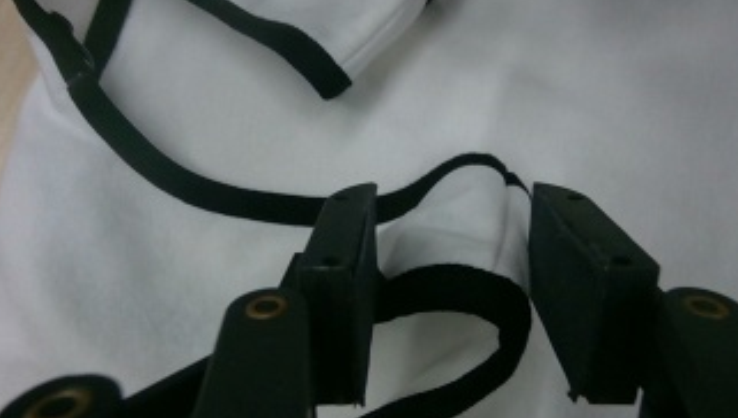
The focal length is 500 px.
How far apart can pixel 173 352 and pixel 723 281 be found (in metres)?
0.144

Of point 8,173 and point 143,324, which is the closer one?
point 143,324

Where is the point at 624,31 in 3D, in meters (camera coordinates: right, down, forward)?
(0.075, -0.052, 0.138)

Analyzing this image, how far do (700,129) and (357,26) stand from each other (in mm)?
100

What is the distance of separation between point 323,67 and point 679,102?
100mm

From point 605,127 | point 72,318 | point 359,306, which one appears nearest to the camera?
point 359,306

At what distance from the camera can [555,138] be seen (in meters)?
0.134

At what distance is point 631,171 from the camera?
0.418 feet

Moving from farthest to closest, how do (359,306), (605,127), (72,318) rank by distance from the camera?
1. (72,318)
2. (605,127)
3. (359,306)

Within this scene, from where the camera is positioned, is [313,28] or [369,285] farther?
[313,28]

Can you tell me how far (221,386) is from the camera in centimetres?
5.7

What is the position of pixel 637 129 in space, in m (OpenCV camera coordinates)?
(0.074, -0.022, 0.130)

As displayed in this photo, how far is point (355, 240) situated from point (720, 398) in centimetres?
5.2

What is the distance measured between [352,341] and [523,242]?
44 mm

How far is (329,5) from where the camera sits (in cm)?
15.9

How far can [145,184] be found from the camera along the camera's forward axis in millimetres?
160

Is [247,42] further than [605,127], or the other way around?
[247,42]

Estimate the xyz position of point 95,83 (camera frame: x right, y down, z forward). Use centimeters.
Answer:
(-8.5, -3.9, 16.2)

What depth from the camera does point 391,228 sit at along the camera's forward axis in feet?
0.370

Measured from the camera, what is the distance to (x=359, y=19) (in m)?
0.145

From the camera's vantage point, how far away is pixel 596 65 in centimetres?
13.7

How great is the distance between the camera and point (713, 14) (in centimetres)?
13.4

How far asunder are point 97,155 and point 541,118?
0.136m
